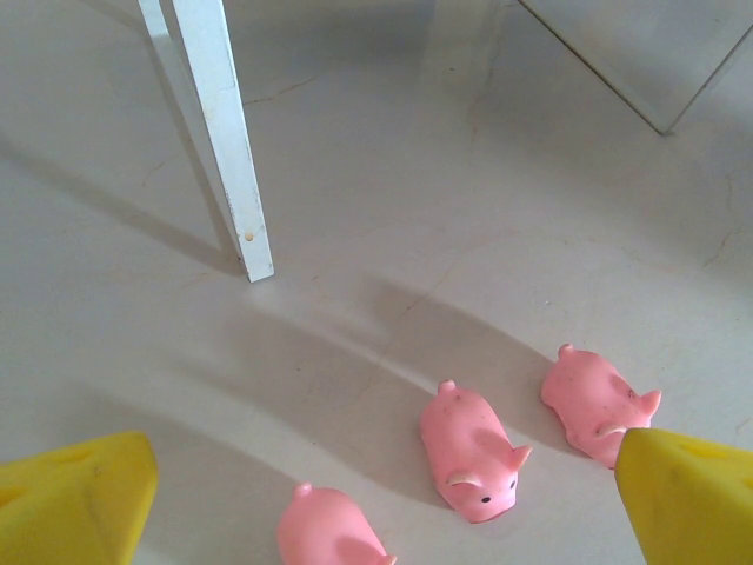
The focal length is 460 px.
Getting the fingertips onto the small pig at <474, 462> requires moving 1 inch right, 2 inches down and 2 inches forward.
